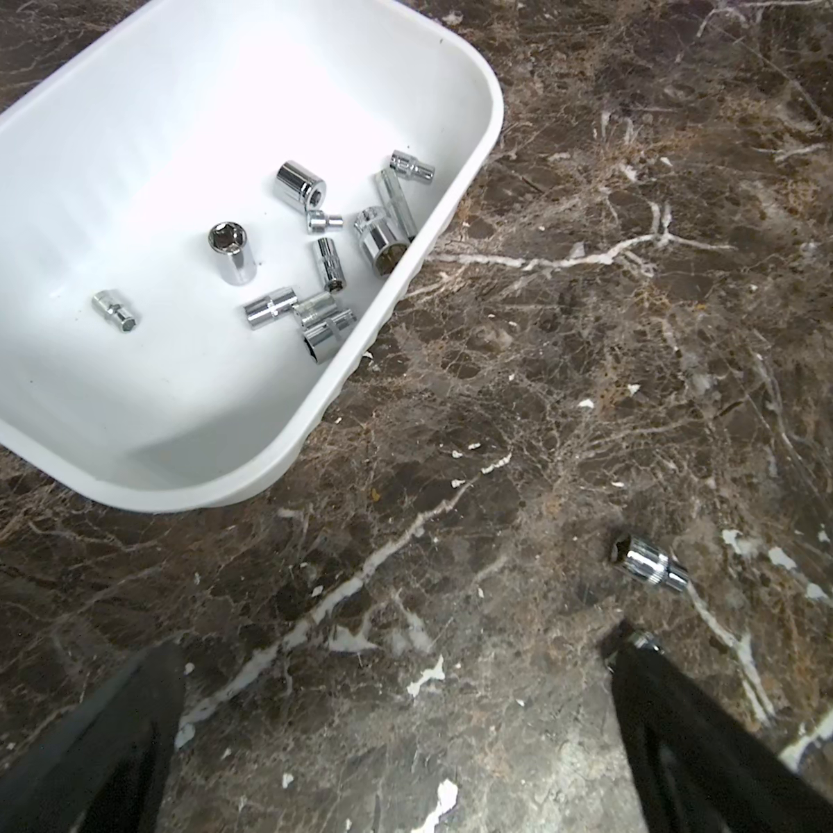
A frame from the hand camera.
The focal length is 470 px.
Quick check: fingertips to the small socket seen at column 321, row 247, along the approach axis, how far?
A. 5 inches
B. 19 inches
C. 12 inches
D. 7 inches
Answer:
D. 7 inches
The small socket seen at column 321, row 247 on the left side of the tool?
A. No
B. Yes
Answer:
B. Yes
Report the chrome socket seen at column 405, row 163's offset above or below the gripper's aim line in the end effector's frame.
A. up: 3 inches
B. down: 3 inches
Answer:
A. up: 3 inches
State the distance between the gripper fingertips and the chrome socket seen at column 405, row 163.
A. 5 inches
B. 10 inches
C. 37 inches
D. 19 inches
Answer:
B. 10 inches
